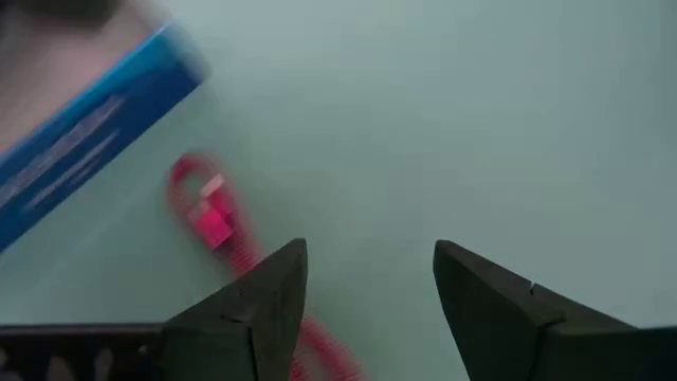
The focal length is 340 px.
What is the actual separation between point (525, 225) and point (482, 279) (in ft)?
0.454

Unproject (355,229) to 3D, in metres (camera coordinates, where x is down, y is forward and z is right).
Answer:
(0.020, 0.195, 0.008)

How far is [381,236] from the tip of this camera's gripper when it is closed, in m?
0.086

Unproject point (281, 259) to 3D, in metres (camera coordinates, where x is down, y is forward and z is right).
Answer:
(0.017, 0.089, -0.015)

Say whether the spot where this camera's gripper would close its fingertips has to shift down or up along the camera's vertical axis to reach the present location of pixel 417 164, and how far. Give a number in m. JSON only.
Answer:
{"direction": "up", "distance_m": 0.036}

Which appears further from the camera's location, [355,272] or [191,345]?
[355,272]

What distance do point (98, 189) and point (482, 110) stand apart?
0.235 m

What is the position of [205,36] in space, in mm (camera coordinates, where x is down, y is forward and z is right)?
(-102, 220, -88)

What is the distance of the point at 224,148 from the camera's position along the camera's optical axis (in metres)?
0.205

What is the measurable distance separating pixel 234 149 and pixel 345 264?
9.4 centimetres

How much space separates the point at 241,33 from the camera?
0.220 meters

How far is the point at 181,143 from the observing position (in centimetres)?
20.6

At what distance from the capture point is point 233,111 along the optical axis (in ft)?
0.689

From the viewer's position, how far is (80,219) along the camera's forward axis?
197 millimetres

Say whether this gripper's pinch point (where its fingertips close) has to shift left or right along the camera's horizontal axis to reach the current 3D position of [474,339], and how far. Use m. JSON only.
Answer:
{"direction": "right", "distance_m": 0.022}

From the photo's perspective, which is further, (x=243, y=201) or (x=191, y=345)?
(x=243, y=201)

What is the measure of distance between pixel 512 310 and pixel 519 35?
0.211m

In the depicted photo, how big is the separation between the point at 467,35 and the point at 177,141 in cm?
19.3

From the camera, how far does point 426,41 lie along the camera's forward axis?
0.714ft

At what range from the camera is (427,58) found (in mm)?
215

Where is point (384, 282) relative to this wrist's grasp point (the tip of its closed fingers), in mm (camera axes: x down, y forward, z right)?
(30, 80, 14)

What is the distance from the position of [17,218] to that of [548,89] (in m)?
0.312

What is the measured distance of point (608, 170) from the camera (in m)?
0.200

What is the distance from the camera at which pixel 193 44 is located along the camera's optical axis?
0.219 m
